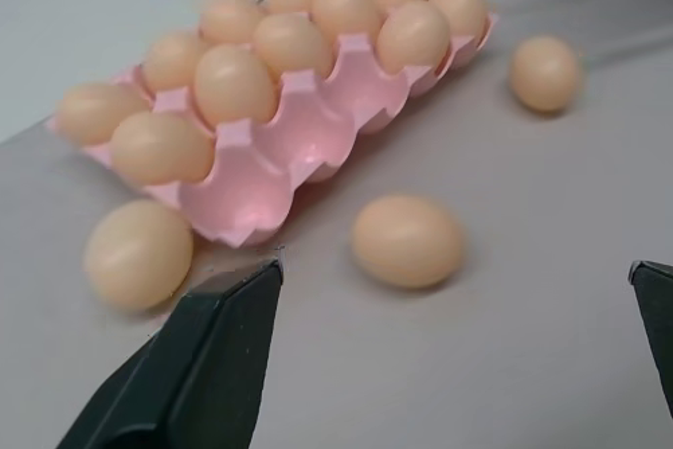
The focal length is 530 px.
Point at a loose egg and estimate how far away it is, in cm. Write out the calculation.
Position in the image: (407, 238)
Edges: (349, 241), (466, 241)
Span in the image = 466 − 349 = 117 px
Actual span ≈ 4.8 cm
Depth = focal length × actual span ÷ span in the image = 530 × 4.8 ÷ 117 = 21.7 cm
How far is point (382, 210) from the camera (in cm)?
21.5
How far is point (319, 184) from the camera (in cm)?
27.2
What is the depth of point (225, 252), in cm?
24.2
